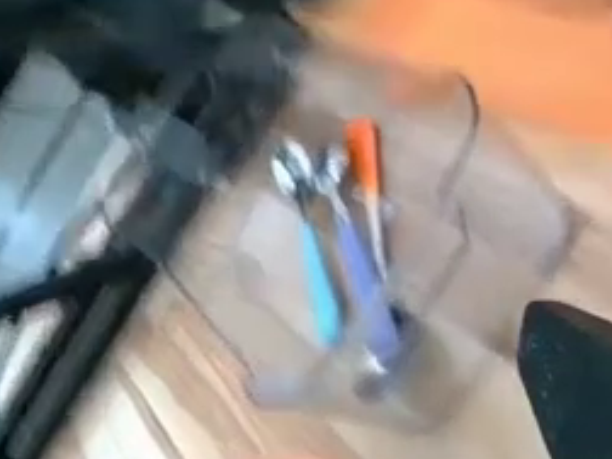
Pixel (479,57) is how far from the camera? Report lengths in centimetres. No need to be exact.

49 centimetres.

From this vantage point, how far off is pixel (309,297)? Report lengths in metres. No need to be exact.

0.51 metres.

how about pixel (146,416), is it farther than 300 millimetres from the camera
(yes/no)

Yes.

